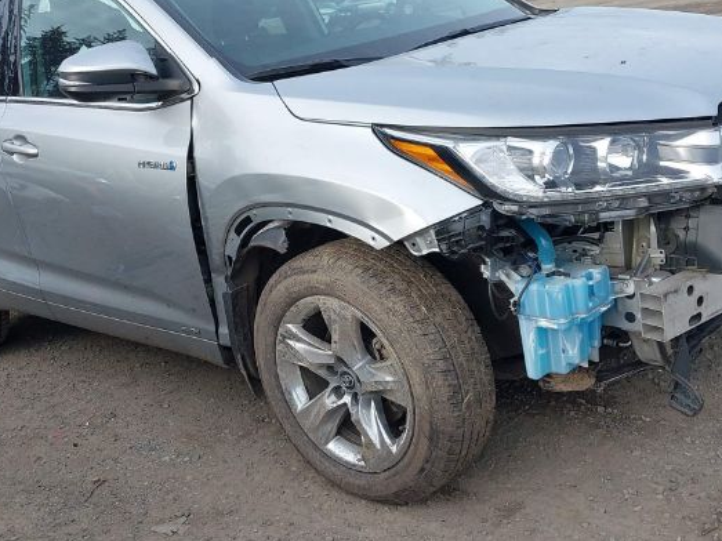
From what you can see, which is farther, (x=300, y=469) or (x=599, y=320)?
(x=300, y=469)

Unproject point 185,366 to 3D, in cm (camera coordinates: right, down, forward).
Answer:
(-85, 47, 464)

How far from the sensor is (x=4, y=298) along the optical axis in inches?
177

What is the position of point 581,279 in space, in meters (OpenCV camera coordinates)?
(0.62, 0.02, 2.71)

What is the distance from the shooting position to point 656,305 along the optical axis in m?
2.73

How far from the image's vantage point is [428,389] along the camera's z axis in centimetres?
290

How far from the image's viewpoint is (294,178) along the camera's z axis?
2.99 meters

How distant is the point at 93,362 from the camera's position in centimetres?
492

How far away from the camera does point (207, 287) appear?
3493 mm

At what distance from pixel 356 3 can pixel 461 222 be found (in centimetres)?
147

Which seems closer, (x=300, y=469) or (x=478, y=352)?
(x=478, y=352)

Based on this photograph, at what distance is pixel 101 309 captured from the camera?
398 cm

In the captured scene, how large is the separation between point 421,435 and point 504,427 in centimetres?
76

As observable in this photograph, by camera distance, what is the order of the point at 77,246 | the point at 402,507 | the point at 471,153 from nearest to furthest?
the point at 471,153
the point at 402,507
the point at 77,246

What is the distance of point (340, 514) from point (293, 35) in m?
1.73

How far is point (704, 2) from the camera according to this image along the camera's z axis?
1984cm

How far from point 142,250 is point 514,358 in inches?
57.4

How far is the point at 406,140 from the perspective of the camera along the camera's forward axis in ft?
9.15

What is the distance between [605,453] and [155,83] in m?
2.05

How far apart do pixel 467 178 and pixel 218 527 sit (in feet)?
4.93

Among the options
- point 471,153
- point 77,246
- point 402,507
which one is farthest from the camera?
point 77,246

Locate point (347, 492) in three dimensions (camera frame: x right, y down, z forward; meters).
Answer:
(-0.05, 0.76, 3.31)
